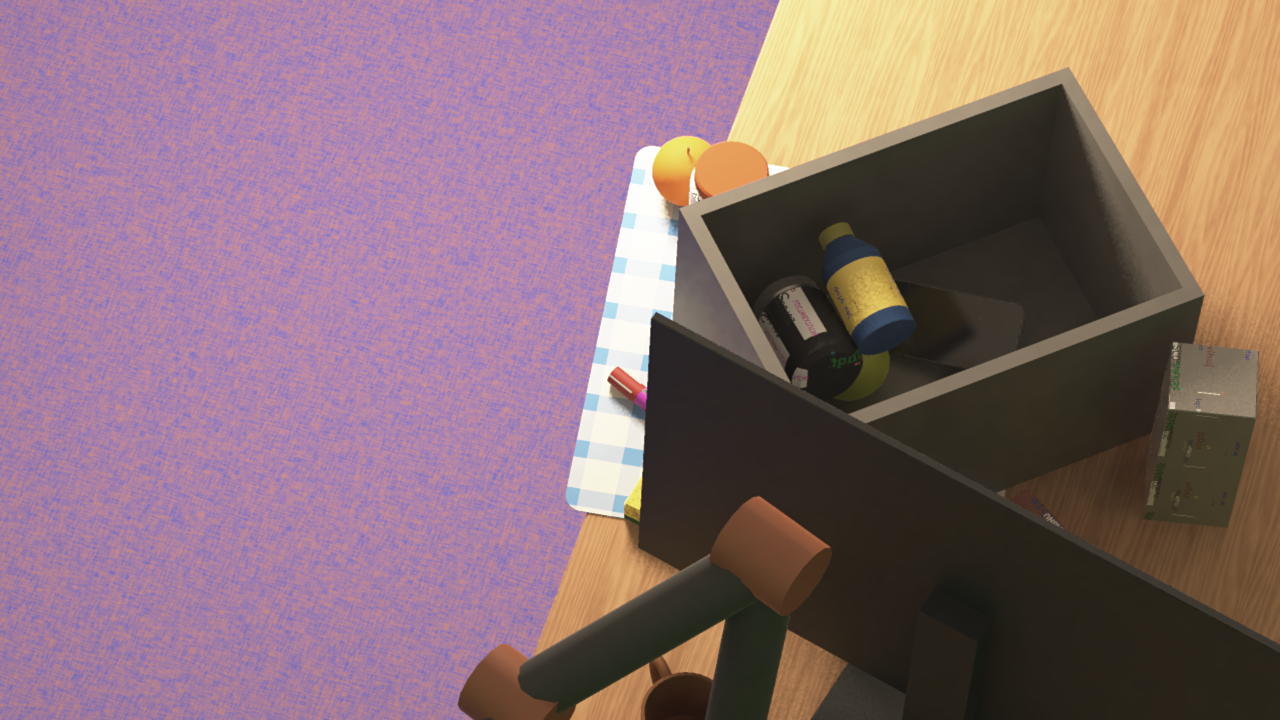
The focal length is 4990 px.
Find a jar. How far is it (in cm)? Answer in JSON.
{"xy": [808, 337], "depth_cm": 438.0}
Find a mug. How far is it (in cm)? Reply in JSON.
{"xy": [675, 694], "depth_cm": 429.3}
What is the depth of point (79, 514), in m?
5.35
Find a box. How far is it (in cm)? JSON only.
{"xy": [1201, 434], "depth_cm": 431.2}
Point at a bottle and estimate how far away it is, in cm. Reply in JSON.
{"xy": [864, 291], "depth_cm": 437.2}
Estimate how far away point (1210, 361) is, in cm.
430.9
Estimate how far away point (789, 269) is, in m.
4.49
